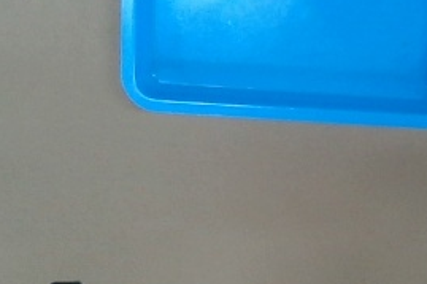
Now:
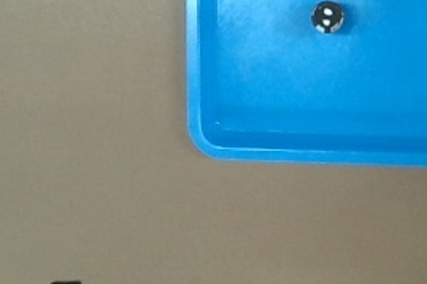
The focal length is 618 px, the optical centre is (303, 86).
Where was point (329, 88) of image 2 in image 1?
[270, 42]
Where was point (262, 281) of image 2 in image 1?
[197, 240]
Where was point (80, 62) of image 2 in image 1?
[10, 7]
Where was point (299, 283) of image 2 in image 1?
[234, 242]
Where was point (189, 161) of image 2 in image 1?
[124, 114]
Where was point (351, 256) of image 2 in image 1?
[288, 216]
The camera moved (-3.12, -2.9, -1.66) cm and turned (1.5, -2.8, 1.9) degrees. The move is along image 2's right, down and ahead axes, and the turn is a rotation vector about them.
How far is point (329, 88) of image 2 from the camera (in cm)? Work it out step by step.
Match in image 1: (270, 42)
Lens distortion: small
With the camera's turn undone = (270, 42) rotated by (-1.5, 2.8, -1.9) degrees = (299, 59)
Disparity in x = 299 - 329 = -30 px
Pixels from centre = 299 - 303 = -4 px
Depth = (focal length · move right - pixels from centre · move ahead) / disparity = (618 · (-3.12) - (-4) · (-1.66)) / (-30) = (-1928.16 - 6.64) / (-30) = -1934.8 / (-30) = 64.5 cm
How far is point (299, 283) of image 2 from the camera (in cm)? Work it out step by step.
Match in image 1: (234, 242)
Lens distortion: small
With the camera's turn undone = (234, 242) rotated by (-1.5, 2.8, -1.9) degrees = (270, 260)
Disparity in x = 270 - 299 = -29 px
Pixels from centre = 270 - 303 = -33 px
Depth = (focal length · move right - pixels from centre · move ahead) / disparity = (618 · (-3.12) - (-33) · (-1.66)) / (-29) = (-1928.16 - 54.78) / (-29) = -1982.94 / (-29) = 68.4 cm
